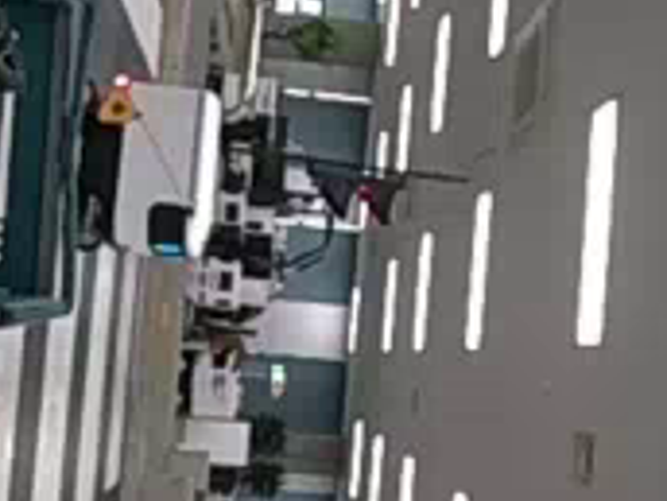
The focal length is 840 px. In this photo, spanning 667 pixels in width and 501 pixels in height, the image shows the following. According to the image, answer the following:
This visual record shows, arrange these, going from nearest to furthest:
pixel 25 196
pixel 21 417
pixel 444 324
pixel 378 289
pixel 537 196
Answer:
pixel 25 196
pixel 21 417
pixel 537 196
pixel 444 324
pixel 378 289

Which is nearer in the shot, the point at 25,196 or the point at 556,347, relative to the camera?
the point at 25,196

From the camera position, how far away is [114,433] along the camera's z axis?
581.7cm

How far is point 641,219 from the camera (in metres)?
3.918

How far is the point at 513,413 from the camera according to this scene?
5.482 meters

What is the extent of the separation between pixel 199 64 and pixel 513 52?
3.105m

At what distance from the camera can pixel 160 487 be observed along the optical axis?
650.0cm

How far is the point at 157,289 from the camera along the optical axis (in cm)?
712.1

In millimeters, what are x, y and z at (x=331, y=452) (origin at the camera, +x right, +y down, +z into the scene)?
(-25, 3055, 12506)

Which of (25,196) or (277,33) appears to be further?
(277,33)

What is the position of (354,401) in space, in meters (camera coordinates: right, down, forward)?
(0.314, 2.214, 12.133)

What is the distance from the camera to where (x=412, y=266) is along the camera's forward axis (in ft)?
31.643

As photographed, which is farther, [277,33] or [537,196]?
[277,33]

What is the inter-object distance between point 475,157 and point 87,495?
422.2 cm

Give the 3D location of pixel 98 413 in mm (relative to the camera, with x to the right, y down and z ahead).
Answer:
(-1484, 1035, 5255)

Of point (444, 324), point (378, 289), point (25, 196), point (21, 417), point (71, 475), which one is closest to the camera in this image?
point (25, 196)

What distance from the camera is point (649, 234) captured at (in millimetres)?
3804

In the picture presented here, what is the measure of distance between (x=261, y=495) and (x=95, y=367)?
8106 mm

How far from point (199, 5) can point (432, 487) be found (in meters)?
4.813

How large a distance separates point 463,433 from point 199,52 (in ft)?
13.767

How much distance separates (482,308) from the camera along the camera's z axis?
257.83 inches

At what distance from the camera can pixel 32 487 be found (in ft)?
12.511

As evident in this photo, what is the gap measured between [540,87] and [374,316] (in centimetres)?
666.4
